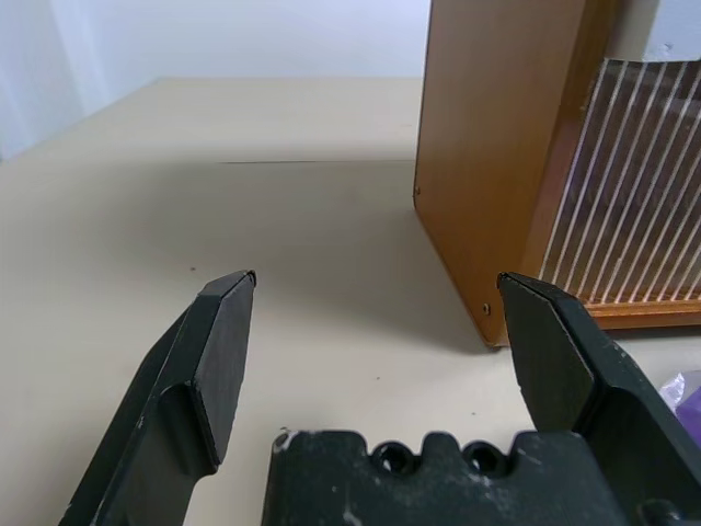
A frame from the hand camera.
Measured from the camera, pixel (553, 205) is 16 cm away.
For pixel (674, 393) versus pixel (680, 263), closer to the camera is pixel (674, 393).
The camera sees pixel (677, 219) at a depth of 17 cm.
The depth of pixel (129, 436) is 6 cm.
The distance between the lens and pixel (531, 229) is 16 cm.
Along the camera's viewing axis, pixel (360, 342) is 19 cm out.
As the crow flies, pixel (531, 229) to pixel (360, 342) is 8 cm.
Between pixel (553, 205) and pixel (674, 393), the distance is 8 cm.
